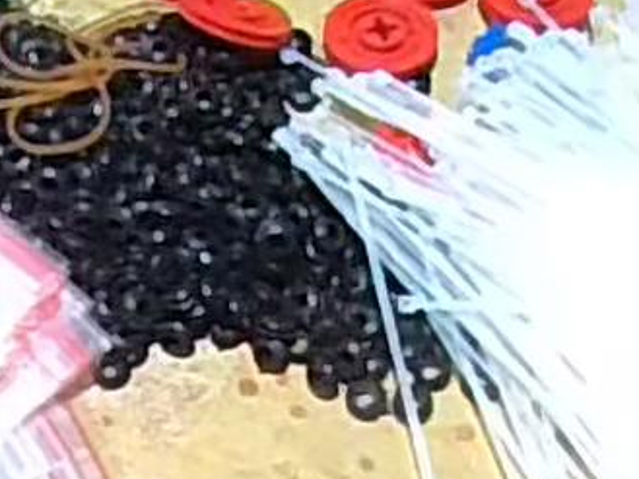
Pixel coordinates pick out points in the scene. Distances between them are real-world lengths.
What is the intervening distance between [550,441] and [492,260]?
4.8 centimetres

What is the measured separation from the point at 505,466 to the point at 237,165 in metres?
0.101

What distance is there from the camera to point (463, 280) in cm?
34.4

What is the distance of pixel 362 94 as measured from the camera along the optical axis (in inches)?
14.61

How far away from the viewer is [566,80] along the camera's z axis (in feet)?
1.230

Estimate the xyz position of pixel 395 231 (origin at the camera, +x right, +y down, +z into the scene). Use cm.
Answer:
(1.9, -0.2, 34.3)

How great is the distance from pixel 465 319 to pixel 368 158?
4.9 centimetres

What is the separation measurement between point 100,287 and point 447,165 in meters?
0.097

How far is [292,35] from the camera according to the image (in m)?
0.393

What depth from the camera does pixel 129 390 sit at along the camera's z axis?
0.332m

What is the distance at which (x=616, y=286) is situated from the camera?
1.143 feet

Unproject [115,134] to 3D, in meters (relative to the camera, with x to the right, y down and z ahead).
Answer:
(-0.054, -0.028, 0.349)

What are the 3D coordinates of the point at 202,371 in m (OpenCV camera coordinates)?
(-0.030, 0.034, 0.338)

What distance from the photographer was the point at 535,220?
0.353 meters

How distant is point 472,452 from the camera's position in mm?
330

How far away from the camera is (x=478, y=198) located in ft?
1.159

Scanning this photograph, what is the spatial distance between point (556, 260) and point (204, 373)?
0.094m

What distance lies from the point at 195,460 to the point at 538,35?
0.507 feet
